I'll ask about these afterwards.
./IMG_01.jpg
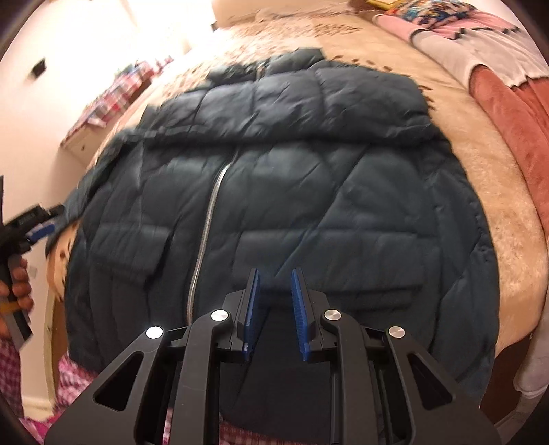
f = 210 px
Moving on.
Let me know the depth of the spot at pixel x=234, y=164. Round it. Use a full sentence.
The range from the camera to the spot at pixel x=234, y=164 is 23 cm.
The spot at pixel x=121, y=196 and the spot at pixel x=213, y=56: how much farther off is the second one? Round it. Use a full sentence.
The distance from the camera to the spot at pixel x=213, y=56 exceeds that to the spot at pixel x=121, y=196 by 36 cm.
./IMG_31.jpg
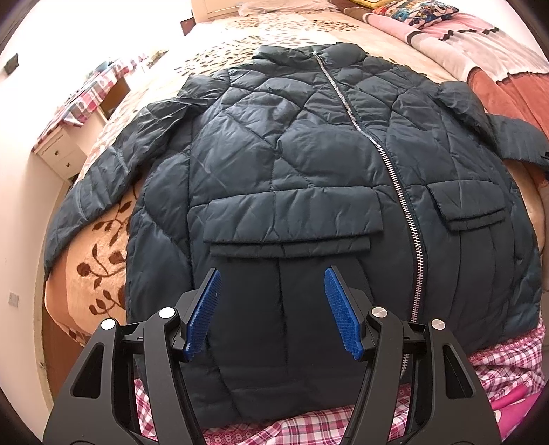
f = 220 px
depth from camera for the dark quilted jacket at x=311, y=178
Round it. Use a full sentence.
The depth of the dark quilted jacket at x=311, y=178 is 18 cm.
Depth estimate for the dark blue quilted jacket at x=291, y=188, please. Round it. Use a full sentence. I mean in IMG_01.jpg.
The dark blue quilted jacket at x=291, y=188 sits 18 cm from the camera.
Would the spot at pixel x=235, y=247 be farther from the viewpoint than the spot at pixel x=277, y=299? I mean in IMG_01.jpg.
Yes
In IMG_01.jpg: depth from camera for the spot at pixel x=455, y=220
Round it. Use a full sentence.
Measured from the camera, the spot at pixel x=455, y=220 is 14 cm away.
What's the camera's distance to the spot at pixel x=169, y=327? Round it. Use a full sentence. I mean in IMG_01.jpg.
The distance between the lens and the spot at pixel x=169, y=327 is 16 cm.
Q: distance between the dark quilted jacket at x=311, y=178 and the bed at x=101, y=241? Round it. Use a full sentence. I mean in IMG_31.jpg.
The Euclidean distance from the dark quilted jacket at x=311, y=178 to the bed at x=101, y=241 measures 28 cm.
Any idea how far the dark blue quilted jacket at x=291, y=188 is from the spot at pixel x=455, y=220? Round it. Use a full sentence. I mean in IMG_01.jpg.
The Euclidean distance from the dark blue quilted jacket at x=291, y=188 to the spot at pixel x=455, y=220 measures 16 cm.
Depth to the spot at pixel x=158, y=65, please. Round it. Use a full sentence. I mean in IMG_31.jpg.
The range from the camera to the spot at pixel x=158, y=65 is 59 cm.
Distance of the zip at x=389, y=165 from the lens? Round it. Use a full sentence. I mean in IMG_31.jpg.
Seen from the camera, the zip at x=389, y=165 lies at a depth of 19 cm.
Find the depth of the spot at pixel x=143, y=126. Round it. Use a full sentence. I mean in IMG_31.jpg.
Measured from the camera, the spot at pixel x=143, y=126 is 25 cm away.
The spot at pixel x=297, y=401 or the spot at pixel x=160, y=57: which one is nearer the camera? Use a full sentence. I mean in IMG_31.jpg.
Of the spot at pixel x=297, y=401 and the spot at pixel x=160, y=57, nearest the camera position is the spot at pixel x=297, y=401.
